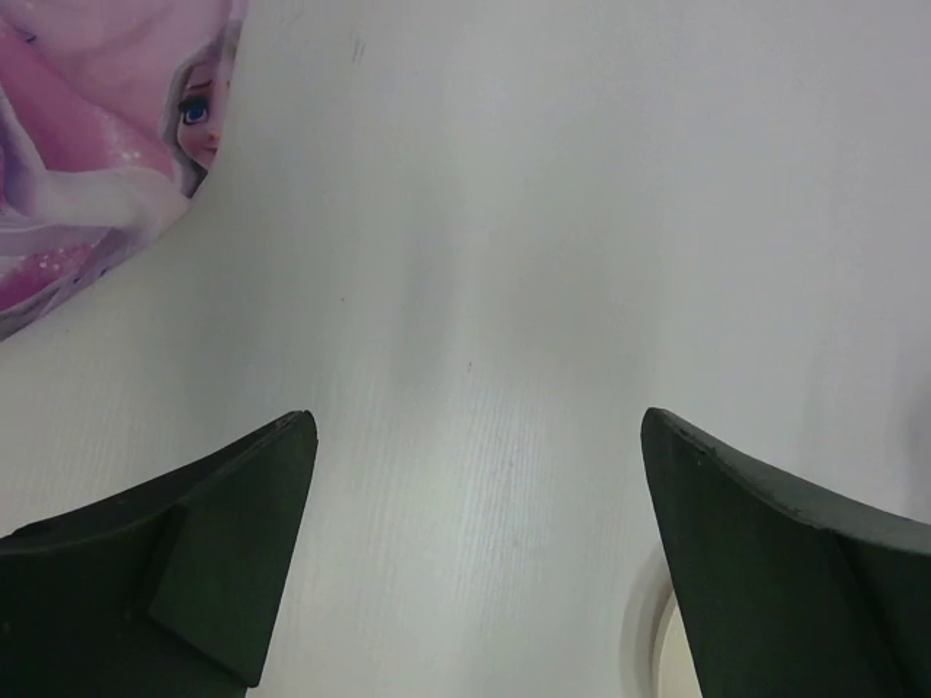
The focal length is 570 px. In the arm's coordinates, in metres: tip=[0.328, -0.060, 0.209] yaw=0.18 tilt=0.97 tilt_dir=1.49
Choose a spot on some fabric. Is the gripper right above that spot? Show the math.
Fabric: pixel (114, 86)
Spot straight below the gripper: (365, 398)
Error right in the picture ~ -0.129 m
Error up in the picture ~ 0.160 m
Picture right, in the arm's axes = (cos(yaw), sin(yaw)) = (cos(0.18), sin(0.18)) = (0.984, 0.179)
Picture up, in the arm's axes = (-sin(yaw), cos(yaw)) = (-0.179, 0.984)
Move = error right * picture right + error up * picture up = -0.129 * (0.984, 0.179) + 0.160 * (-0.179, 0.984) = (-0.156, 0.134) m
Goal = tip + move = (0.328, -0.060) + (-0.156, 0.134) = (0.172, 0.074) m
Distance to move = sqrt((-0.156)**2 + 0.134**2) = 0.206 m
Lined up (within 0.02 m)? 0.206 >= 0.02, so no
